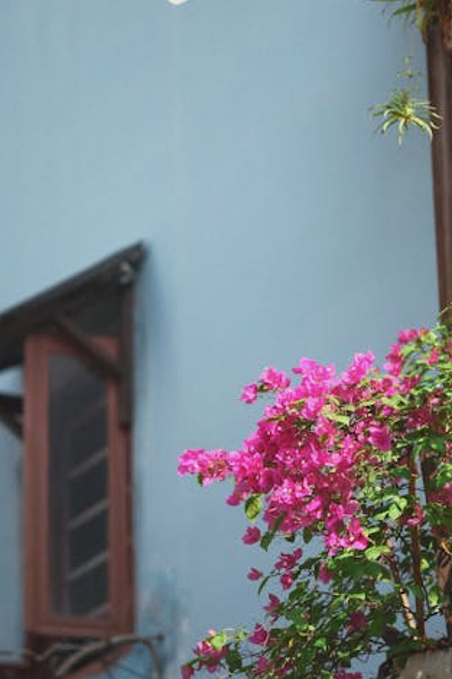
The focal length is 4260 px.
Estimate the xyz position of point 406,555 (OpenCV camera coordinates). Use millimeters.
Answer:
(593, 709, 13992)

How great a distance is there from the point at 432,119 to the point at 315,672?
317cm

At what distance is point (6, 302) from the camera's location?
2224cm

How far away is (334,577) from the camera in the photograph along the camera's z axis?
13704 mm

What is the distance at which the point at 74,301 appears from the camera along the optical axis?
20.0 m

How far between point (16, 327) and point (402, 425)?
6191mm

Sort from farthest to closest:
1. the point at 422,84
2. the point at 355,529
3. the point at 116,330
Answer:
the point at 116,330
the point at 422,84
the point at 355,529

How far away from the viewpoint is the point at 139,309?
66.1 feet

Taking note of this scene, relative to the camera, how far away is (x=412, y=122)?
50.4 feet

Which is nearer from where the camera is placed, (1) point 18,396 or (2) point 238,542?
(2) point 238,542

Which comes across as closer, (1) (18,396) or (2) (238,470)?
(2) (238,470)

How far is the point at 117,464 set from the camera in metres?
19.9

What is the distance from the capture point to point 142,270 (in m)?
20.2

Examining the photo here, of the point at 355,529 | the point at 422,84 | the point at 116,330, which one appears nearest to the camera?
the point at 355,529

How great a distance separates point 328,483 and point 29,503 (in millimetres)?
6051

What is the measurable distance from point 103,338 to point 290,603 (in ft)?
20.4

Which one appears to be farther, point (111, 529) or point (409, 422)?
point (111, 529)

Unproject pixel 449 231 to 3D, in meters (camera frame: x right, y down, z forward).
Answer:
(0.84, -0.40, 15.99)

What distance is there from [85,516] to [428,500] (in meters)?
6.54

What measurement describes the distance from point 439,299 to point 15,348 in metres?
4.30

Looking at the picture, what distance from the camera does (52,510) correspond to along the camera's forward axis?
2015 centimetres

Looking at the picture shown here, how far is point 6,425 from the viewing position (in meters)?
21.7

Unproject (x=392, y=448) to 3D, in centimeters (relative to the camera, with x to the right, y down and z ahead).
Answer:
(54, 35, 1379)
